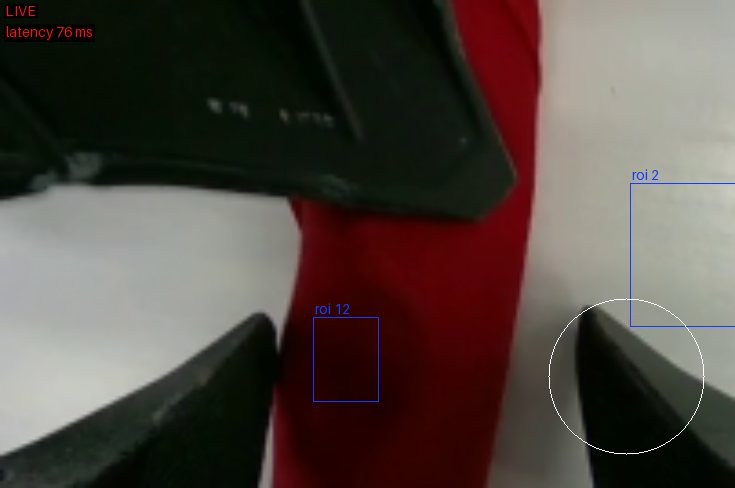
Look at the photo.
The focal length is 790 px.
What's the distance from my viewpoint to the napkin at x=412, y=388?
~13.8cm
